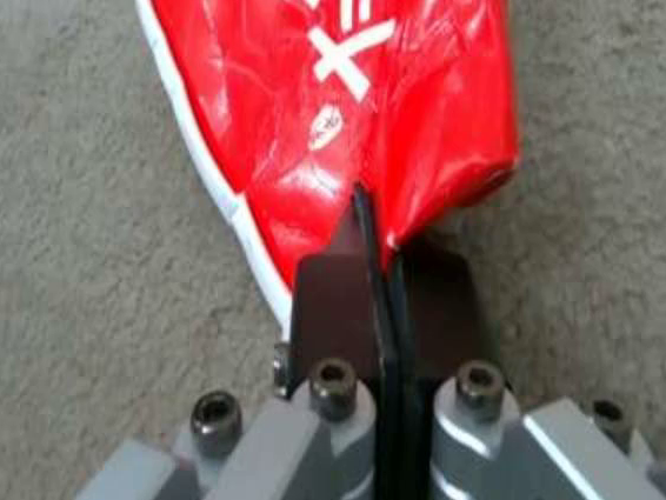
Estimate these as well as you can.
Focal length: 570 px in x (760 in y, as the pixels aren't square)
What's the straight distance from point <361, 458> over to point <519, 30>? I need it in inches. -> 5 inches.
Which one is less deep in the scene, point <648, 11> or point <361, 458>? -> Point <361, 458>.
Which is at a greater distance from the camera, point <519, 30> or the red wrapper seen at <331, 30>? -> Point <519, 30>.
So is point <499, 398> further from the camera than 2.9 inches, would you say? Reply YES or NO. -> YES.
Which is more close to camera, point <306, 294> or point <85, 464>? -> Point <306, 294>.
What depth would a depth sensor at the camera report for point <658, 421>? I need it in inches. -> 5 inches.
